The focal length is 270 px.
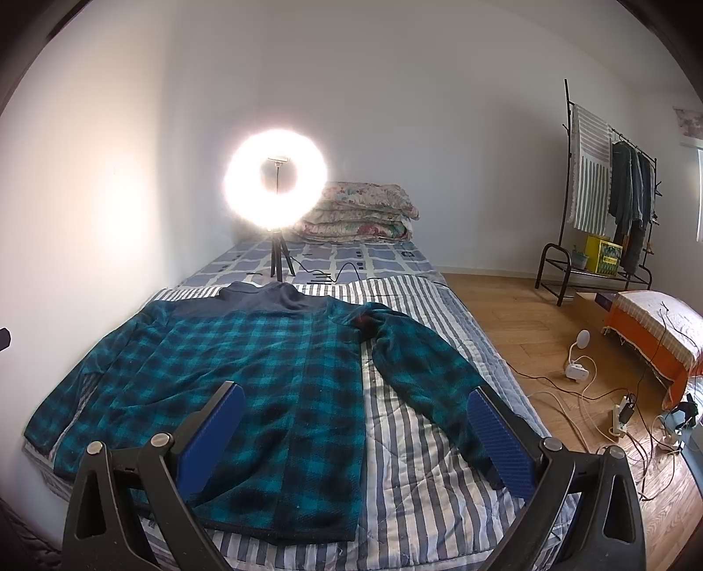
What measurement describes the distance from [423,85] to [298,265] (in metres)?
1.53

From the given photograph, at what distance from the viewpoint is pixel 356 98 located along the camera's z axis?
1.41 metres

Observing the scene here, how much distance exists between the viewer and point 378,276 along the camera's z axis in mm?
911

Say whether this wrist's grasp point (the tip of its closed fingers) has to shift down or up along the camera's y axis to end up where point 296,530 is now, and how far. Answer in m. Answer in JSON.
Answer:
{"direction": "down", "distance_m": 0.189}

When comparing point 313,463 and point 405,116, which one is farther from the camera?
point 405,116

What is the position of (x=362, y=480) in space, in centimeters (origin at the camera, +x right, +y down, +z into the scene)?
(1.0, 20.4, 26.3)

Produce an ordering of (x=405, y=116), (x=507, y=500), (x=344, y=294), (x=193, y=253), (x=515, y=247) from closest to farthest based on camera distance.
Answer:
(x=507, y=500)
(x=344, y=294)
(x=193, y=253)
(x=405, y=116)
(x=515, y=247)

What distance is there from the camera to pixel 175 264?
0.87 meters

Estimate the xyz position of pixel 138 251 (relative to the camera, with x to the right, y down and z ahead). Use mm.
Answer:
(-685, -162, 652)

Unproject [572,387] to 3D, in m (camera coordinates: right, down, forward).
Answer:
(0.894, 0.346, 0.800)

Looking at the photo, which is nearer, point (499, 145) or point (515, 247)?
point (499, 145)

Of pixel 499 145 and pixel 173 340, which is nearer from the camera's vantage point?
pixel 173 340

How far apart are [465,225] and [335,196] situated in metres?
1.08

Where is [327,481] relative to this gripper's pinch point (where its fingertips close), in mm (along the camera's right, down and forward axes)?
(-31, 164, 128)

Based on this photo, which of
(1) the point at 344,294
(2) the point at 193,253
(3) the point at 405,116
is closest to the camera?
(1) the point at 344,294

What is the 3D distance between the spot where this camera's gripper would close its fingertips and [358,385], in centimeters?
29.3

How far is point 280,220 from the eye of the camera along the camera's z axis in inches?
29.84

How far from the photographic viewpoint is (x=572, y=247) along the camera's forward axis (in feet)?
5.41

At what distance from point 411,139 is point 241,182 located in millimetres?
1318

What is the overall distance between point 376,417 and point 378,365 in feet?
0.35

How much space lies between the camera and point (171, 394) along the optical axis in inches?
13.87

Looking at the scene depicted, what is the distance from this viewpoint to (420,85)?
1354 millimetres

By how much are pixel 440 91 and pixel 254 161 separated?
4.991 ft

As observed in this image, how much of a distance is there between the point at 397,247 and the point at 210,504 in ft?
4.04

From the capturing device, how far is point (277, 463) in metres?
0.27

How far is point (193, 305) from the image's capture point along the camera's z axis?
630 mm

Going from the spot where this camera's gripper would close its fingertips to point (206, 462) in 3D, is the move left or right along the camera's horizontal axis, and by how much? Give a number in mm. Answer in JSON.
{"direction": "left", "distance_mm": 51}
